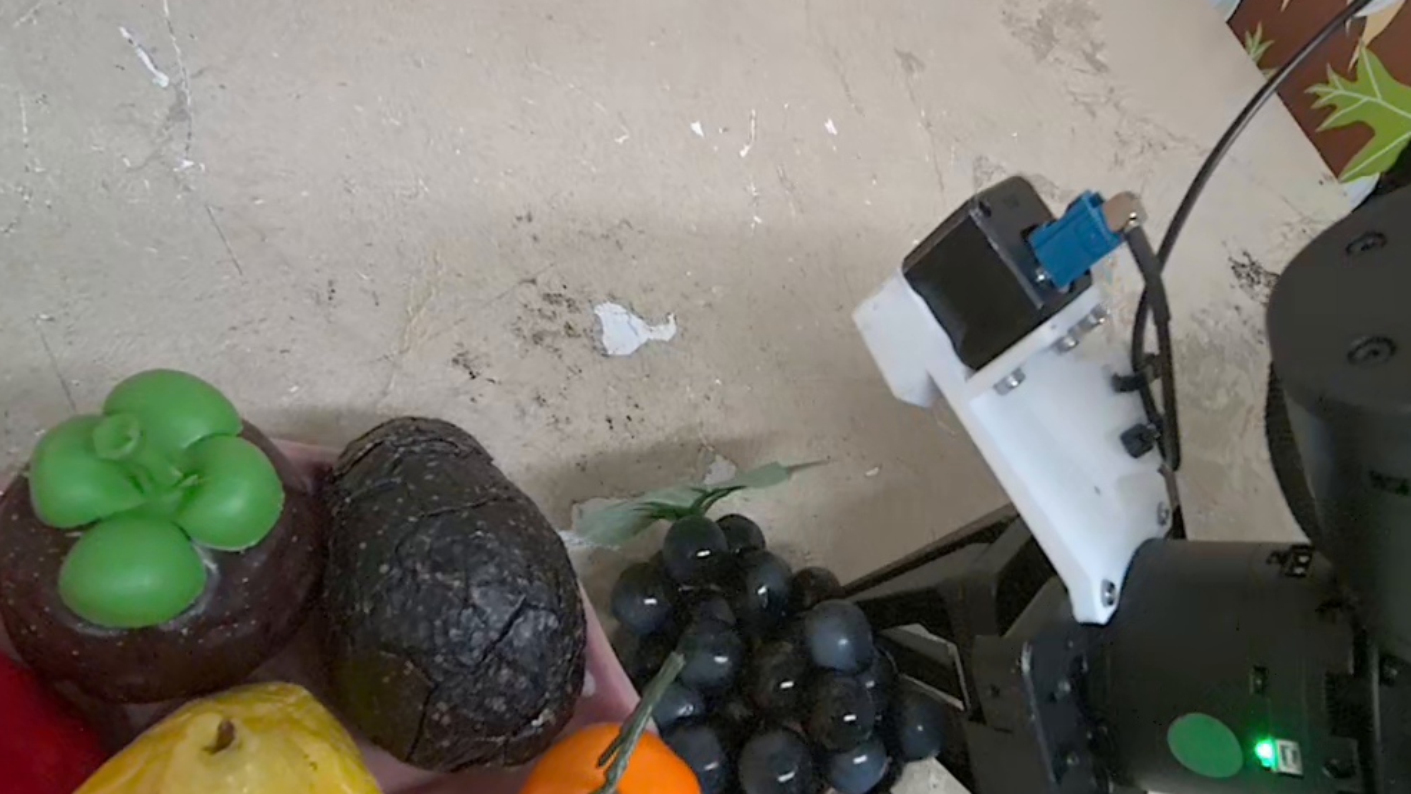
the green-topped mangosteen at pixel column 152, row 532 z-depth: 7.2 in.
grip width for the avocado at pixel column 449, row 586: 2.1 in.
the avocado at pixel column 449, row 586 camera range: 8.0 in.
